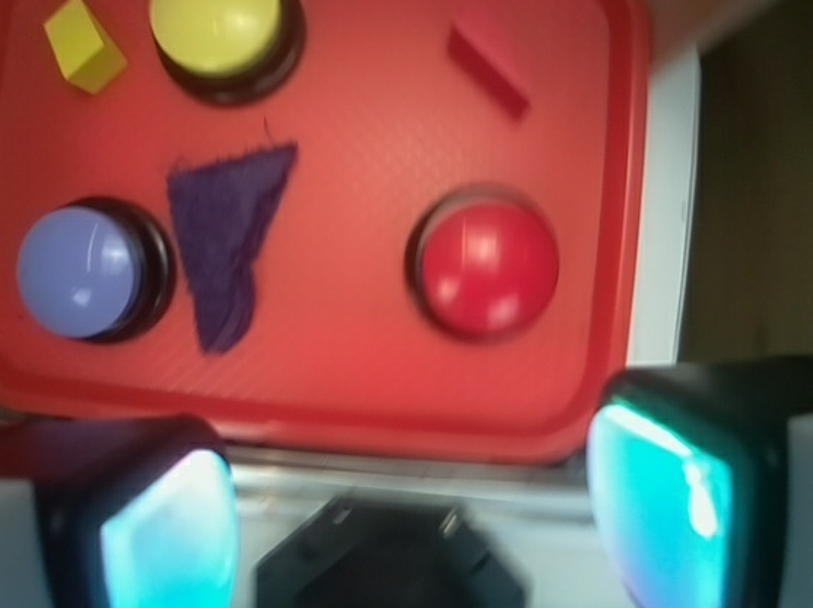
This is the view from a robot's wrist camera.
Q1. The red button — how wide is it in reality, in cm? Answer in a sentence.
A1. The breadth of the red button is about 7.4 centimeters.

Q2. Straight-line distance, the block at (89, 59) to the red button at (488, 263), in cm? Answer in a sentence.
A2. Going straight from the block at (89, 59) to the red button at (488, 263) covers 25.2 centimeters.

